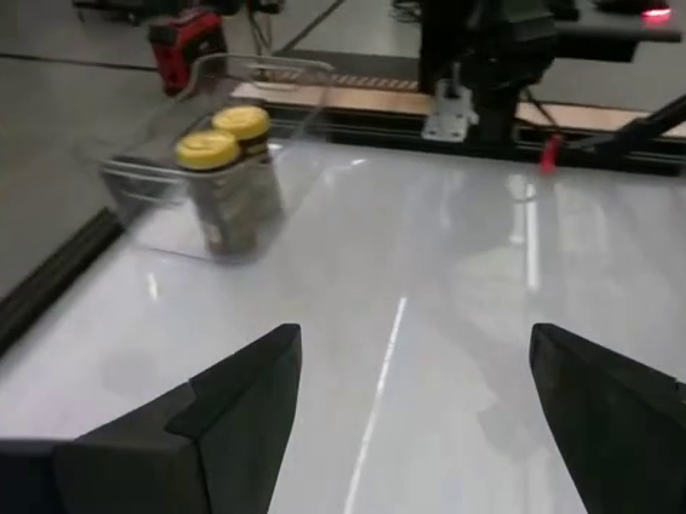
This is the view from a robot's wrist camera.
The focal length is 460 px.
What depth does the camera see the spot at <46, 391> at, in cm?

Close to 34.9 cm.

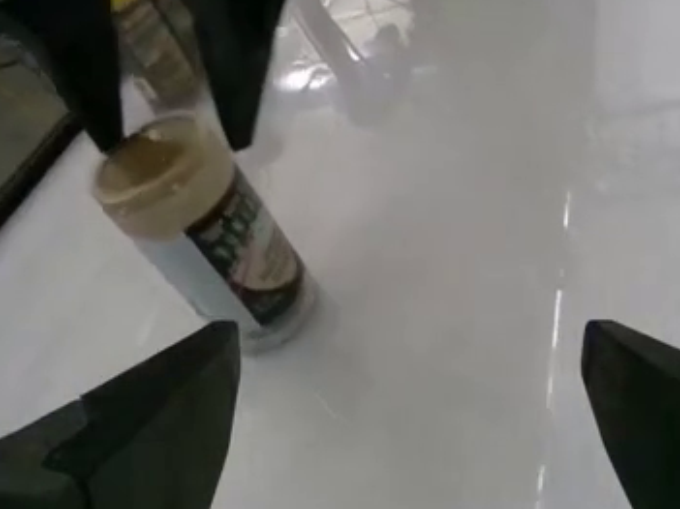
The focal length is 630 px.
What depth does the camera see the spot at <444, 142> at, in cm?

Close to 36.8 cm.

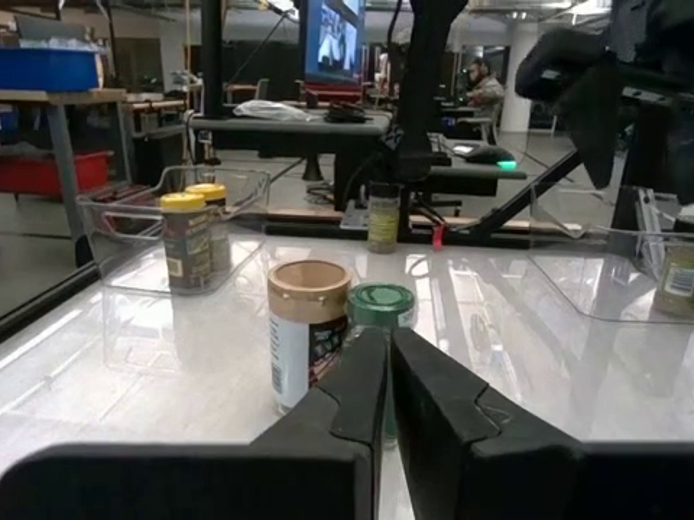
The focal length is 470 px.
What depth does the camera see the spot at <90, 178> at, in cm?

Close to 318.5 cm.

